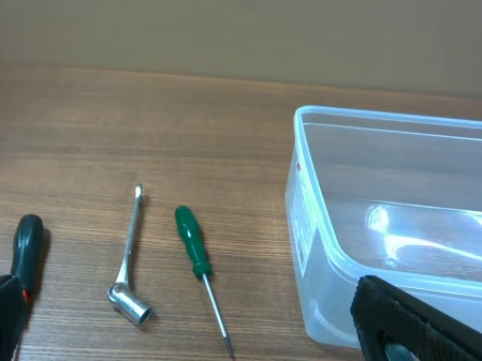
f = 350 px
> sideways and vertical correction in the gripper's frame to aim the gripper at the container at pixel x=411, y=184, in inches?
right by 8.3 inches, down by 3.5 inches
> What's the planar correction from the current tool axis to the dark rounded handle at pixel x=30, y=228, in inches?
left by 5.2 inches, down by 3.8 inches
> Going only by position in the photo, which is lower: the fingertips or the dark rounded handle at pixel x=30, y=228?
the fingertips
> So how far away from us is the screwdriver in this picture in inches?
12.2 inches
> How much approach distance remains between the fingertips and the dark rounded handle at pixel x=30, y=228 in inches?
6.4 inches
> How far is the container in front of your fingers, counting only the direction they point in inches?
8.7 inches
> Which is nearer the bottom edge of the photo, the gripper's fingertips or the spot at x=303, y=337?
the spot at x=303, y=337
